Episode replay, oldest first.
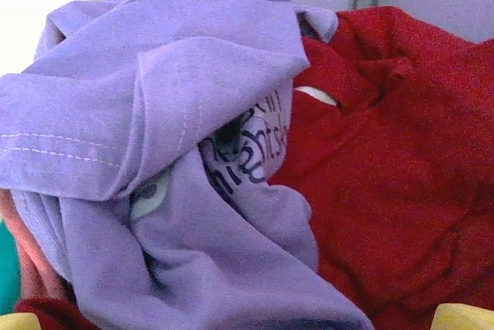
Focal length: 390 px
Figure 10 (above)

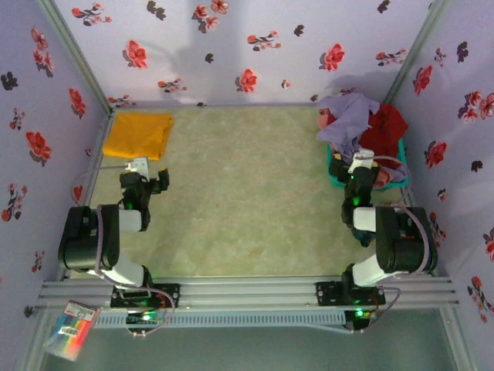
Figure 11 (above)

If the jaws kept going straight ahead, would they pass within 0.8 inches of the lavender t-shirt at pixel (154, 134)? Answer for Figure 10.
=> No.
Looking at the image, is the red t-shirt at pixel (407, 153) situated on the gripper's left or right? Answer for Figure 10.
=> Right.
